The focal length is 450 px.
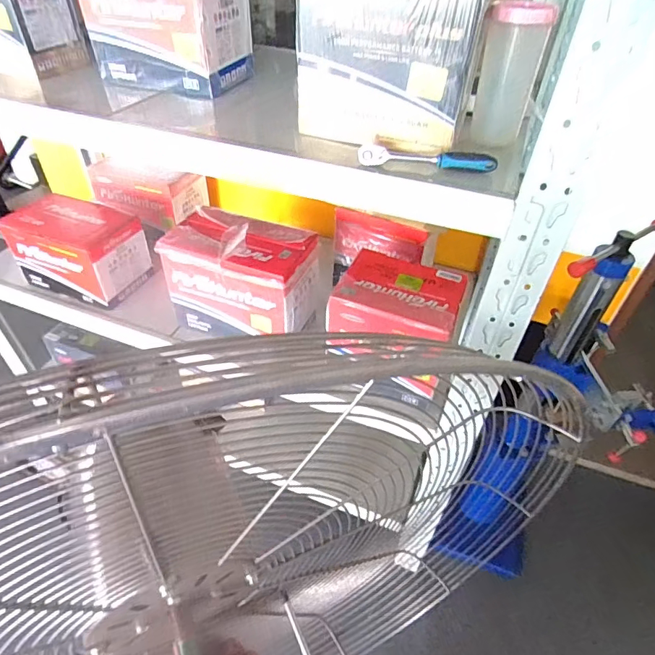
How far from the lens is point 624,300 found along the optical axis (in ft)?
4.02

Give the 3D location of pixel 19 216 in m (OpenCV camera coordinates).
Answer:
(-0.753, -0.271, 1.108)

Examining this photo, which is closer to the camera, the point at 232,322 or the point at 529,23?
the point at 529,23

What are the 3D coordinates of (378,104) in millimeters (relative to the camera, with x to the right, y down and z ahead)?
(74, -324, 658)

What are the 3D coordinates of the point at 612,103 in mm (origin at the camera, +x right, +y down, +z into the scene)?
(705, -555, 1121)

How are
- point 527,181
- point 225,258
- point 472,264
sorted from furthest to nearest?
point 472,264, point 225,258, point 527,181

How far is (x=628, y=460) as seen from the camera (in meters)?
1.55

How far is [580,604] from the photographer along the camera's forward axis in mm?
1392

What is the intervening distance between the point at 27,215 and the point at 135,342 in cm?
39.5

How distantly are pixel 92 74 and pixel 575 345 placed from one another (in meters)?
1.19

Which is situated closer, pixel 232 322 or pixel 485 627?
pixel 232 322

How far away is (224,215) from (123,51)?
357 mm

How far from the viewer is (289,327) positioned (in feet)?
3.24

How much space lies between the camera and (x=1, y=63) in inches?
35.00

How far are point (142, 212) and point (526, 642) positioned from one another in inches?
66.56

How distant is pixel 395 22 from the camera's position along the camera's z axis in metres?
0.59

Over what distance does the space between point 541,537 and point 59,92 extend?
1.81m

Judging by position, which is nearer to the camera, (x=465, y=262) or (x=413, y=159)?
(x=413, y=159)

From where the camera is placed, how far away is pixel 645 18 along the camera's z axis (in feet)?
1.42

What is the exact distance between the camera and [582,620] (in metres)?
1.36

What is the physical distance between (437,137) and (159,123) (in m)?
0.56

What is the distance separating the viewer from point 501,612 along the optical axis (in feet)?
4.48

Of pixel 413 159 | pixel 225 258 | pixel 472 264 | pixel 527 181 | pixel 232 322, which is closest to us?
pixel 527 181
